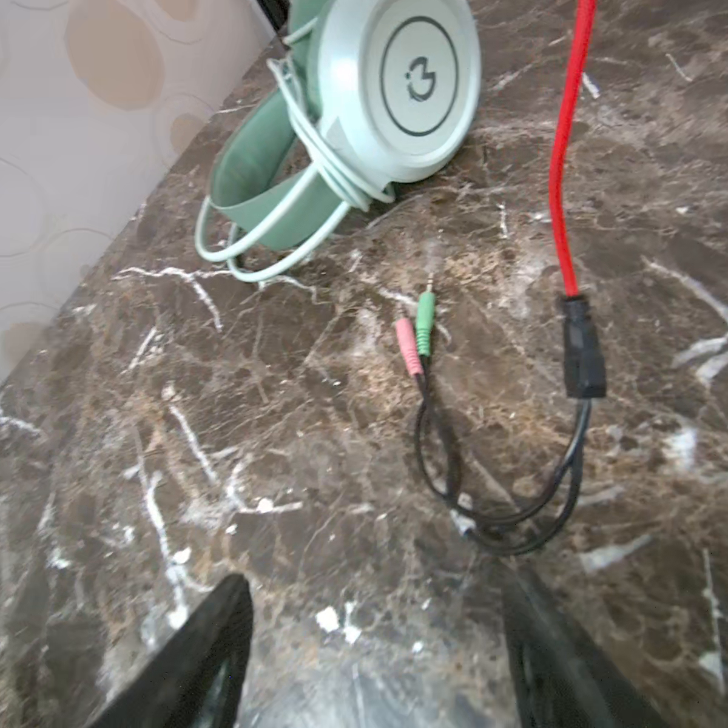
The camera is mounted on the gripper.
how far should the hand go to the side and up or down to be in front of the green plug @ (425, 312)
[mm]
right: 27 and up: 12
The mint headset @ (377, 74) is the target. How far do I shift sideways and vertically to align? [mm]
right: 2 and up: 115
How far away along the pointing direction is the green plug @ (425, 312) from the gripper fingertips? [mm] Leave out the unit.
138
What distance along the pointing axis separates the jaws from the mint headset @ (377, 74)? [mm] Leave out the unit.
186
